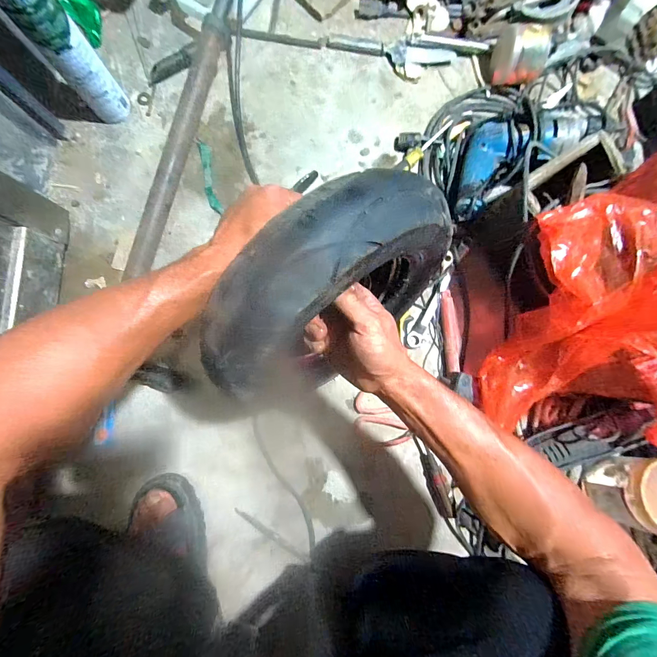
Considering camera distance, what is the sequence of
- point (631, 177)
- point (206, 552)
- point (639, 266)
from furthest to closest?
point (206, 552) → point (631, 177) → point (639, 266)

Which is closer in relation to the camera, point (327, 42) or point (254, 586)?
point (254, 586)

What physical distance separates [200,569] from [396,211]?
1.906 ft

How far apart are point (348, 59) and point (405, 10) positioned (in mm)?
145

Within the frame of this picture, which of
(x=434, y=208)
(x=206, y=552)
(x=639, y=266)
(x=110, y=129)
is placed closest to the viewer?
(x=434, y=208)

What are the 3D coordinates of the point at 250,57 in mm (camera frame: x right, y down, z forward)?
(-147, -512, 611)

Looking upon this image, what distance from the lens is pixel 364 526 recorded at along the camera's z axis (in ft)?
1.79

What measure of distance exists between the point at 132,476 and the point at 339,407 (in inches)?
14.22

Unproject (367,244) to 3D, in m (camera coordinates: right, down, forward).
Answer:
(0.031, -0.066, 0.253)

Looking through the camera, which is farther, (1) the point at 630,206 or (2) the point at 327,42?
(2) the point at 327,42

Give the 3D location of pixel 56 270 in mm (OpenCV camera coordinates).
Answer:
(-448, -95, 532)

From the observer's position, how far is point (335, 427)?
1.873 feet

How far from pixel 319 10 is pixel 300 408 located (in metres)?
0.76

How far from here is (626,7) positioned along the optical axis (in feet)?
1.90

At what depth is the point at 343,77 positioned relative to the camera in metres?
0.62

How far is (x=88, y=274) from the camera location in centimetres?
57.3

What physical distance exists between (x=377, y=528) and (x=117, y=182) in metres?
0.76

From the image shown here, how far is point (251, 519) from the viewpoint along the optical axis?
0.54 m

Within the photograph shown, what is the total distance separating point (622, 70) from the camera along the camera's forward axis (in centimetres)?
62.4

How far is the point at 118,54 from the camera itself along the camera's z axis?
60.4 cm

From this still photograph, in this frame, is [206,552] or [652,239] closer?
[652,239]

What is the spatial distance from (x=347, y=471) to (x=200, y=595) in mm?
277

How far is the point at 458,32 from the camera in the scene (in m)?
0.62
